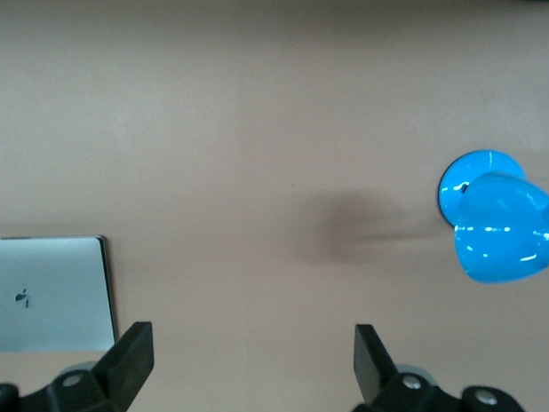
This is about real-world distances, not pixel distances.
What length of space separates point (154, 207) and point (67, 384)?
1.668 ft

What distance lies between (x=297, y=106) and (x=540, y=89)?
15.39 inches

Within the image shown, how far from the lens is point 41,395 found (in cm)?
10.4

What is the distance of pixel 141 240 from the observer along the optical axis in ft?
1.956

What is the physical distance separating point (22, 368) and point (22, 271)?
192 millimetres

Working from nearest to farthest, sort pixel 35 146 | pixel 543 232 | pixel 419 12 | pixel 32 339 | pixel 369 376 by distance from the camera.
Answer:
pixel 369 376, pixel 543 232, pixel 419 12, pixel 35 146, pixel 32 339

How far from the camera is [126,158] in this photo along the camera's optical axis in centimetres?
57.7

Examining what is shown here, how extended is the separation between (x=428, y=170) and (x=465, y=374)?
38.1 cm

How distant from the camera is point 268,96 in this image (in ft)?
1.821

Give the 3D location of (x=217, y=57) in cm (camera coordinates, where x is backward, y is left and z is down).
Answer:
(-54.9, 9.2, -23.8)

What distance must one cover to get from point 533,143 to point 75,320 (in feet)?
2.760

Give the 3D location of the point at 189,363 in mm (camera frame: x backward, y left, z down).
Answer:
(-628, 155, 289)

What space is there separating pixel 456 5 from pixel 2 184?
80.0cm

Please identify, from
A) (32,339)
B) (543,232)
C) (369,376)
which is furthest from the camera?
(32,339)

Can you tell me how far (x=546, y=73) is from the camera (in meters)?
0.536

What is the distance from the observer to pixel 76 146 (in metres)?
0.577

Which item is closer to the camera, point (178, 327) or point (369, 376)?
point (369, 376)

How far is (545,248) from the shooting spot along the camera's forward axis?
11.72 inches

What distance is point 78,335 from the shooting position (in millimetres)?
617

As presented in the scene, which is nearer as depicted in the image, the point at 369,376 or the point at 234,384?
the point at 369,376

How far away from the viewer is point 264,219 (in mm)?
585

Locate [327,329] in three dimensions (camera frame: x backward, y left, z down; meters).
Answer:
(-0.610, -0.094, 0.221)
